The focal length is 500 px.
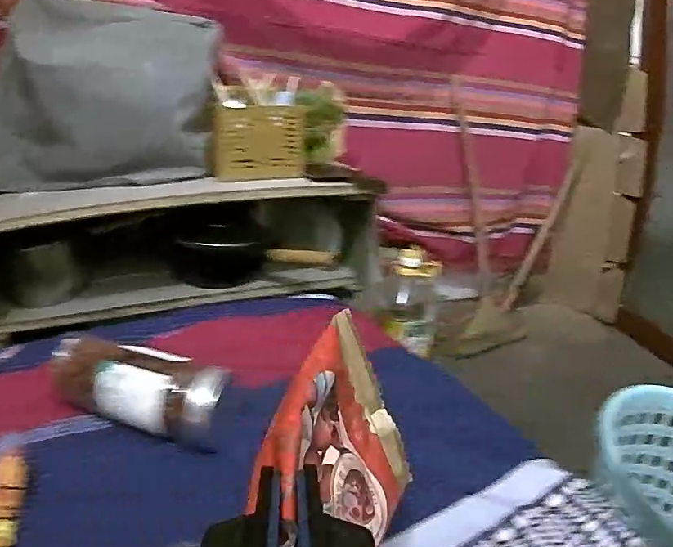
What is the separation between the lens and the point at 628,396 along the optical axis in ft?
1.294

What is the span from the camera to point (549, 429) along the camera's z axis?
116.6 centimetres

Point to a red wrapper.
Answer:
[337, 435]

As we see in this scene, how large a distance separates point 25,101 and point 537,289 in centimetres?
170.7

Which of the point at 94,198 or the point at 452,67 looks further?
the point at 452,67

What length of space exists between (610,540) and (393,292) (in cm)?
102.2

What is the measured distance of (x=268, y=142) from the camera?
85.8 centimetres

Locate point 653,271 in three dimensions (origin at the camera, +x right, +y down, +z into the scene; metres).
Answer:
(1.132, -0.053, 1.555)

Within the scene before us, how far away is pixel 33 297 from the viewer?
808 mm

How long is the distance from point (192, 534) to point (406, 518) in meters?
0.131

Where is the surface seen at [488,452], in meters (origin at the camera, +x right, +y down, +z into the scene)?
(0.112, 0.124, 0.336)

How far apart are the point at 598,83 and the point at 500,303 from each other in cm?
89.5

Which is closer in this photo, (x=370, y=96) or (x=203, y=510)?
(x=203, y=510)

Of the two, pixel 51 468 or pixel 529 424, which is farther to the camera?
pixel 529 424

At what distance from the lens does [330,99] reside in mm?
1070

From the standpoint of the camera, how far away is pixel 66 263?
0.835m

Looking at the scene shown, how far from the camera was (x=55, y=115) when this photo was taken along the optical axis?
75.1cm

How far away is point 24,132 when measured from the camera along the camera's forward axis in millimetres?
783
